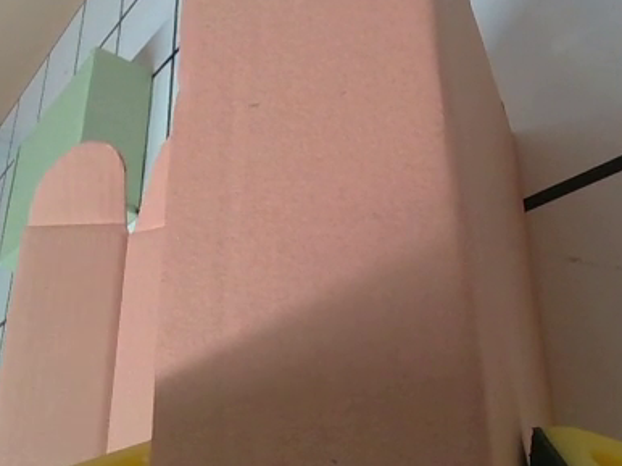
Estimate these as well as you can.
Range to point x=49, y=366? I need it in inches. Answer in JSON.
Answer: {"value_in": 6.5}
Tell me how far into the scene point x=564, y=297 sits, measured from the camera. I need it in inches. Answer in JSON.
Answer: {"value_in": 6.2}
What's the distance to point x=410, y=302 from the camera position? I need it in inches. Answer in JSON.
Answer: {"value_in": 2.8}
